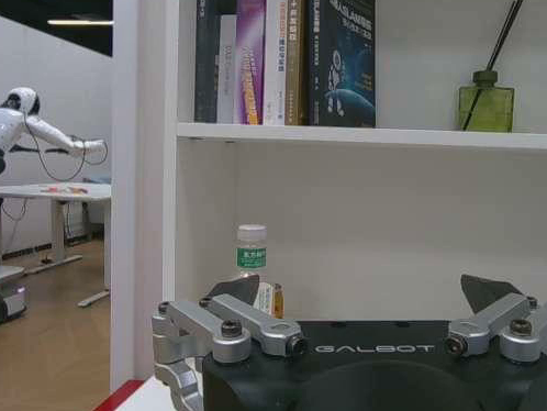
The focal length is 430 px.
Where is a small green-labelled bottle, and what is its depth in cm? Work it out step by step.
Pixel: (492, 114)
Edges: (458, 101), (513, 101)
Size in the image = 513 − 458 = 55 px
Actual size ≈ 9.0 cm
Distance = focal length × actual size / size in the image = 430 × 9.0 / 55 = 70.4 cm
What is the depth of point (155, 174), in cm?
85.8
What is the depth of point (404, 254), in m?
0.796
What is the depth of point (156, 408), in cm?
51.4
